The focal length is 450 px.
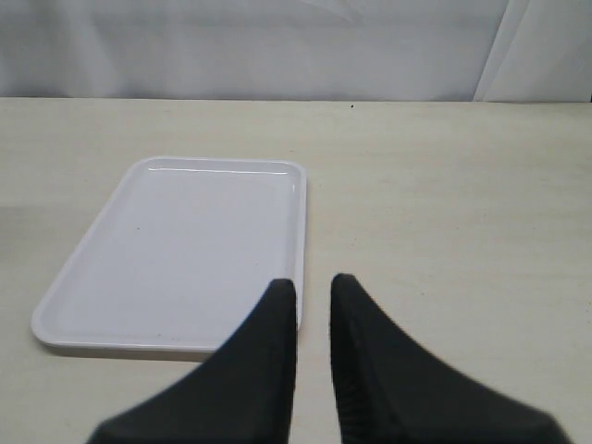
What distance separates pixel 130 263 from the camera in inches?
15.79

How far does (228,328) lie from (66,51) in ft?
1.826

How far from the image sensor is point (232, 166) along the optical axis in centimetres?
53.2

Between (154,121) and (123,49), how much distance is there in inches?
5.44

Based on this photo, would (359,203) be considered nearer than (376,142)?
Yes

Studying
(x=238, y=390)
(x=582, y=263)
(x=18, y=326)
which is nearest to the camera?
(x=238, y=390)

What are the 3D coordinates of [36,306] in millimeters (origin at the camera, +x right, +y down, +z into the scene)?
(-201, 80, 359)

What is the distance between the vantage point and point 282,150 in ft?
1.883

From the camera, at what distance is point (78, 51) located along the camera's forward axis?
0.690m

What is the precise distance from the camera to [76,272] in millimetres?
386

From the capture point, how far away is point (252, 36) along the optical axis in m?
0.663

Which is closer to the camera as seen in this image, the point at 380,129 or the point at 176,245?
the point at 176,245

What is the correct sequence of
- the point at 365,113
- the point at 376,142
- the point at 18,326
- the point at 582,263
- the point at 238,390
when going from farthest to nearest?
the point at 365,113 > the point at 376,142 > the point at 582,263 > the point at 18,326 > the point at 238,390

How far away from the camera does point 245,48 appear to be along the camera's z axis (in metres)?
0.674

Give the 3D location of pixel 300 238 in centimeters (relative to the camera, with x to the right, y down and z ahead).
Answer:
(0.5, 3.2, 42.4)

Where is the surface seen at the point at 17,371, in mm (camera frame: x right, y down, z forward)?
(-190, 115, 315)

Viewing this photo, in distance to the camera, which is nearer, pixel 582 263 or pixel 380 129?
pixel 582 263

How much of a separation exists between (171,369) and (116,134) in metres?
0.383

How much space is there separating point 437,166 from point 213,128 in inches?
11.80

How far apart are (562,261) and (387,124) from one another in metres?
0.304

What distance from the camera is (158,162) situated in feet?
1.747

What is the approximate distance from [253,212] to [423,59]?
1.248ft

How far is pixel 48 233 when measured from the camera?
431mm
